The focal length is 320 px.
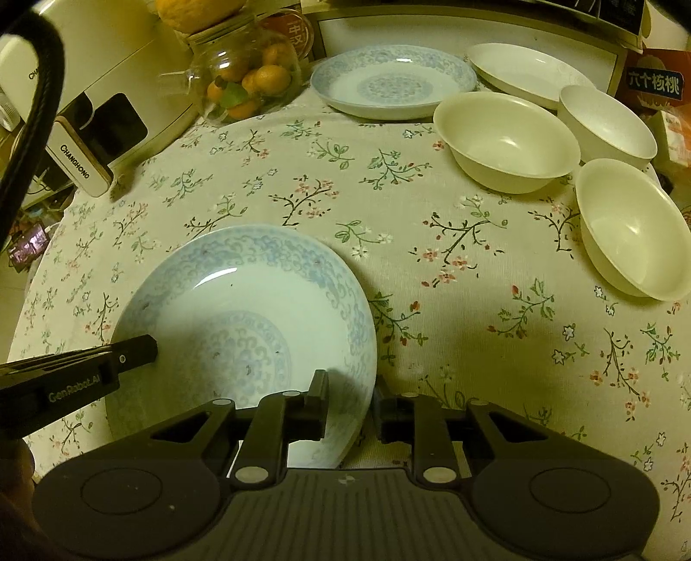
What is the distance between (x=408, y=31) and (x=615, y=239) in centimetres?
39.3

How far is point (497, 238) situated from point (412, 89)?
0.218 meters

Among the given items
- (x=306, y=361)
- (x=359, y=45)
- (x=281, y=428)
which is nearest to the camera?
(x=281, y=428)

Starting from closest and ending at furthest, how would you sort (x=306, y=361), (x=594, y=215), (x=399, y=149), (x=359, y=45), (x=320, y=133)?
(x=306, y=361)
(x=594, y=215)
(x=399, y=149)
(x=320, y=133)
(x=359, y=45)

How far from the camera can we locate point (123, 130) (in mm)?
275

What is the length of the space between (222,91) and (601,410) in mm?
457

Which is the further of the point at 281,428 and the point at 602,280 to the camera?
the point at 602,280

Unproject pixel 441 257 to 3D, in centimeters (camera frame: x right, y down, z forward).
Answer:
(6.1, -3.0, 20.2)

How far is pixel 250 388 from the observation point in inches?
6.37

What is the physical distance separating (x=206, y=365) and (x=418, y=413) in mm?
133

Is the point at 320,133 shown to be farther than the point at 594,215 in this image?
Yes

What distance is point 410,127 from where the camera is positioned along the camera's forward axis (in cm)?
26.4

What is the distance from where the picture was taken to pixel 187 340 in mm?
178

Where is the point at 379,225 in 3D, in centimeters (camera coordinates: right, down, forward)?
(2.2, -5.5, 21.9)

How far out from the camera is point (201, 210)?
258mm

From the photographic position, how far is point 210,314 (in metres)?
0.185

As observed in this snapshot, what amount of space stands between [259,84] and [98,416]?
1.191ft

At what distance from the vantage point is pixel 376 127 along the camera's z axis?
270 mm

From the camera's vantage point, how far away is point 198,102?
0.311m

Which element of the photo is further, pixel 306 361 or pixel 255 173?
pixel 255 173

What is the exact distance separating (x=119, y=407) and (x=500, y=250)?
26.0 centimetres

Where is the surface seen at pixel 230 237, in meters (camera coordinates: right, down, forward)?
(-0.078, -0.044, 0.201)

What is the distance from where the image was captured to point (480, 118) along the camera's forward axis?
0.226 metres
